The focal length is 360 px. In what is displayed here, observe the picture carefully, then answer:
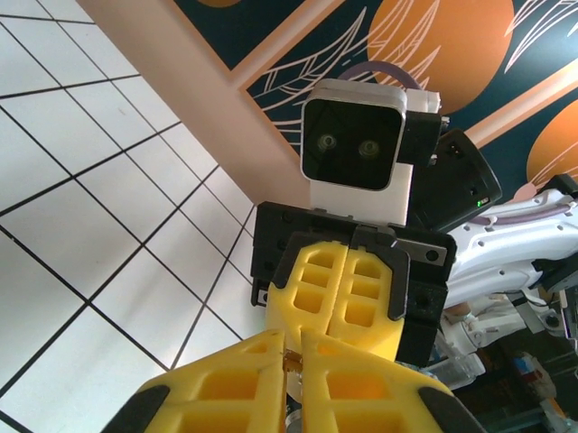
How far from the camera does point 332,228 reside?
0.578 ft

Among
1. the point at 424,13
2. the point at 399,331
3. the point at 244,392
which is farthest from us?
the point at 424,13

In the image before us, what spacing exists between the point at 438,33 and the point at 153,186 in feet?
1.685

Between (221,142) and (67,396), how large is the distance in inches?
20.57

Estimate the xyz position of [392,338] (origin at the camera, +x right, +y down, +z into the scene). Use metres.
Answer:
(0.036, 0.041, 0.121)

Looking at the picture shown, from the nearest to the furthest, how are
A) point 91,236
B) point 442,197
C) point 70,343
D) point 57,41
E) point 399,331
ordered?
1. point 399,331
2. point 442,197
3. point 70,343
4. point 91,236
5. point 57,41

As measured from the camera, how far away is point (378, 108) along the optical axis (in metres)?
0.142

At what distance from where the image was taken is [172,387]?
6.3 centimetres

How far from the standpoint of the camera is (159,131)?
0.556 metres

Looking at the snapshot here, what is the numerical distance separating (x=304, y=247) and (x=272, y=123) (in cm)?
56.2

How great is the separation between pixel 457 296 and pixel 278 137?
1.406 ft

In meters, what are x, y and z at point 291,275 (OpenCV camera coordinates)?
(0.002, 0.022, 0.139)

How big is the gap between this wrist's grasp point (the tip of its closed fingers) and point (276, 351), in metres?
0.017

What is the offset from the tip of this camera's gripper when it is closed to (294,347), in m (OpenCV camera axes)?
(0.001, 0.008, 0.023)

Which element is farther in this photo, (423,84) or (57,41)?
(423,84)

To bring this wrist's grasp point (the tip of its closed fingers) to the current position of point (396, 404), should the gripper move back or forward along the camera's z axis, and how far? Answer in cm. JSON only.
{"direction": "back", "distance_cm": 3.5}

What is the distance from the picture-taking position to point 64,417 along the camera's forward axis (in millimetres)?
250

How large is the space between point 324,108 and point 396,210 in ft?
0.213

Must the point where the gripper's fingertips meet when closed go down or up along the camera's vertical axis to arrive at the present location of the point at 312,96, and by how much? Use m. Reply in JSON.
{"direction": "up", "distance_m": 0.085}

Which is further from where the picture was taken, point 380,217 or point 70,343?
point 70,343

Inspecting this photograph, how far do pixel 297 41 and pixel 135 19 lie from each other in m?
0.289

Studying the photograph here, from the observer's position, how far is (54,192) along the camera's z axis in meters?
0.343

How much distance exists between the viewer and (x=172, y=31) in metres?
0.628

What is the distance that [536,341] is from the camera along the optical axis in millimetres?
3537

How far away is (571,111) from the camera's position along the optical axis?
24.32 inches

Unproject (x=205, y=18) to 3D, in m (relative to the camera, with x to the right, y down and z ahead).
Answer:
(-0.143, -0.349, 0.618)

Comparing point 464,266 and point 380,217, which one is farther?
point 464,266
